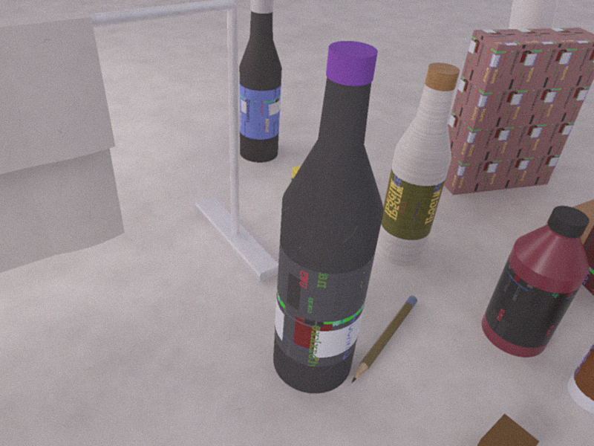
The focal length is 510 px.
Q1. Which is the far one, the spot at pixel (x=30, y=400) or the box at (x=517, y=106)?
A1. the box at (x=517, y=106)

Q2. How much distance lies between the bottle at (x=260, y=88) and the box at (x=517, y=106), point to point? In centimeters, please.
A2. ~34.3 cm

Q3. The bottle at (x=260, y=88) is how far from the camera? In centimeters, please.
A3. ~69.9 cm

Q4. Camera-to-spot at pixel (x=77, y=259) range? In centimeters, please.
A4. ~58.0 cm

Q5. I need to know which is nearer the camera, the spot at pixel (x=59, y=359) or the spot at pixel (x=274, y=108).
A5. the spot at pixel (x=59, y=359)

Q6. From the camera, how far is the spot at pixel (x=267, y=137)? In centimeters, please.
A6. ~75.0 cm

Q7. Does the spot at pixel (x=239, y=14) fall at a range of less than 60 cm from the camera?
A7. nope

